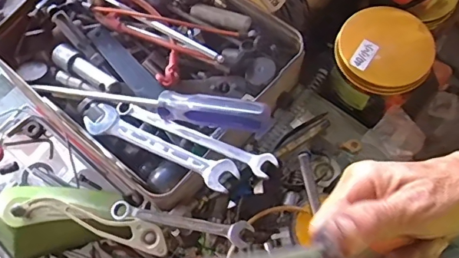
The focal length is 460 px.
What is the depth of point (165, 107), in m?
0.383
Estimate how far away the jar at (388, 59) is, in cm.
43.6
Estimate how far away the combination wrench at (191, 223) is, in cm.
37.3
